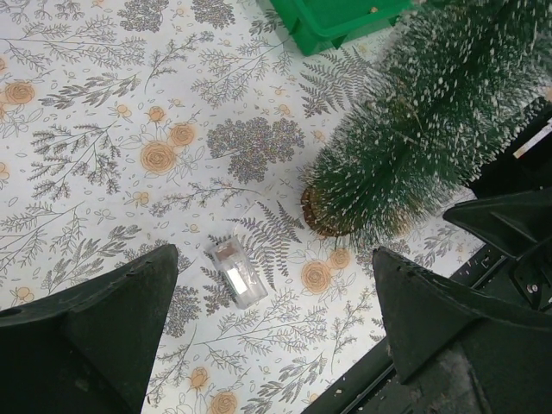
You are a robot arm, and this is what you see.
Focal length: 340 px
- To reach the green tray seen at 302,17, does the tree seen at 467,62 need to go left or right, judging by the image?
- left
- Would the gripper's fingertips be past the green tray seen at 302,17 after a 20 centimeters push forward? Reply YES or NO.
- NO
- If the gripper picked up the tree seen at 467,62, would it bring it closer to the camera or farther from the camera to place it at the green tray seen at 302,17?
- farther
